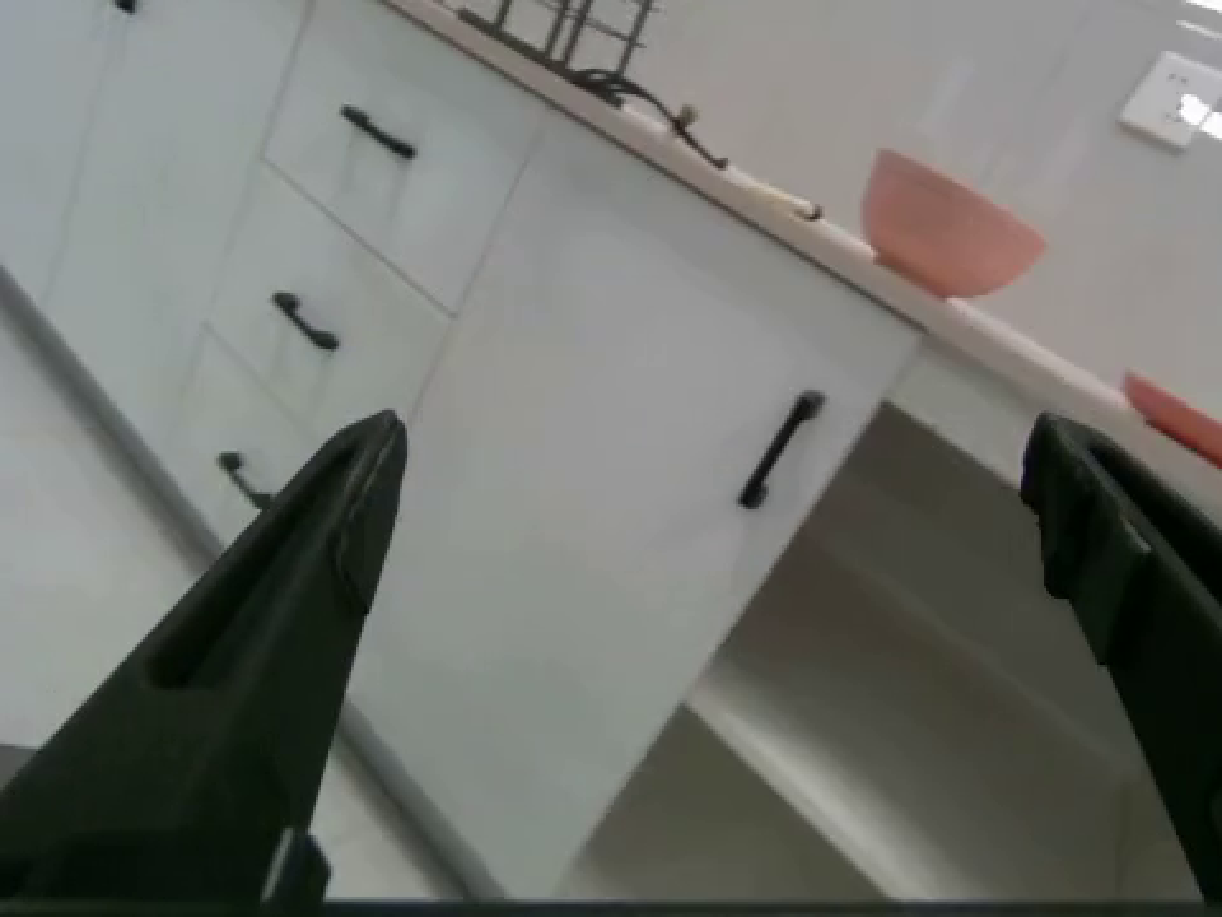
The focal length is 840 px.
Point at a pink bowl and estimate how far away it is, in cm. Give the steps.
Location: (940, 233)
Edge pixels: (867, 194), (1016, 277)
Span in the image = √((1016 − 867)² + (277 − 194)²) = 171 px
Physical span ≈ 12.5 cm
Depth = focal length × physical span / span in the image = 840 × 12.5 / 171 = 61.4 cm
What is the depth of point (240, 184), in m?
1.024
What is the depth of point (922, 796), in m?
0.714
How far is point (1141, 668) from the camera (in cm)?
9.6
